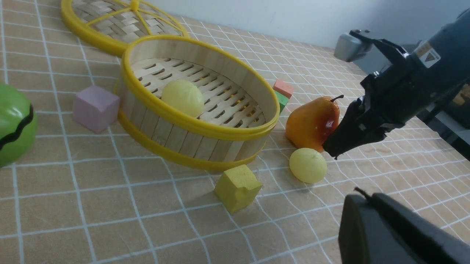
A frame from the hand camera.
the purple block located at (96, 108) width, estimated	5.1 cm.
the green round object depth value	27.0 cm.
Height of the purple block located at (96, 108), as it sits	3.5 cm.
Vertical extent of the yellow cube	3.2 cm.
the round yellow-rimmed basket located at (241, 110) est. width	19.1 cm.
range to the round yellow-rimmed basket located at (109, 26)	53.1 cm.
